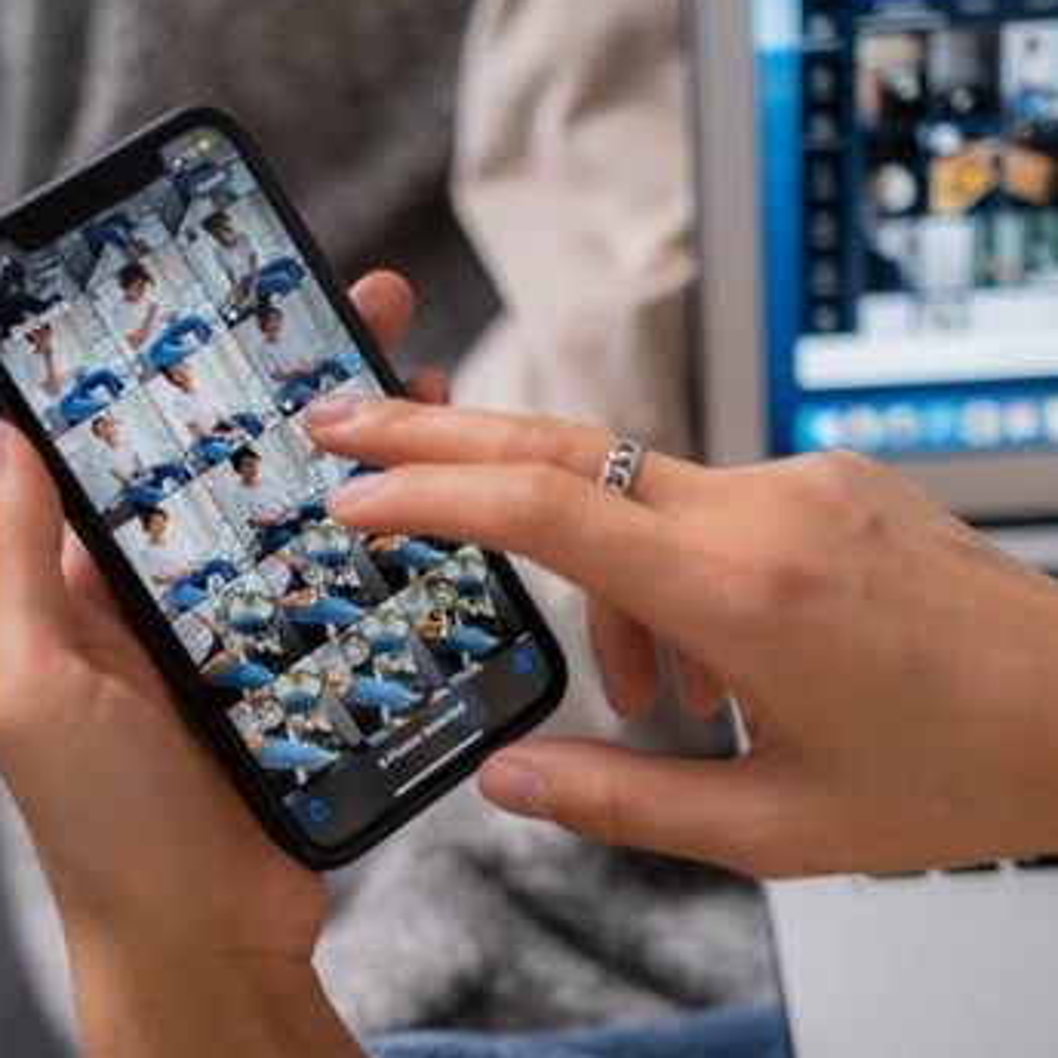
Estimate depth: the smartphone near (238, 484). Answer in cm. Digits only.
71.7
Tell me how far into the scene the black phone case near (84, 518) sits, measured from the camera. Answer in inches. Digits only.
27.5
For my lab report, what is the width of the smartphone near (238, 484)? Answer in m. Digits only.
0.072
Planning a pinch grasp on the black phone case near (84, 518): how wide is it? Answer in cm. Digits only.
7.3
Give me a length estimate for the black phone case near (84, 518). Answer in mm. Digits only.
150
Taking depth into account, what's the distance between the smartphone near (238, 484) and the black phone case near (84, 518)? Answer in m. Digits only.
0.036
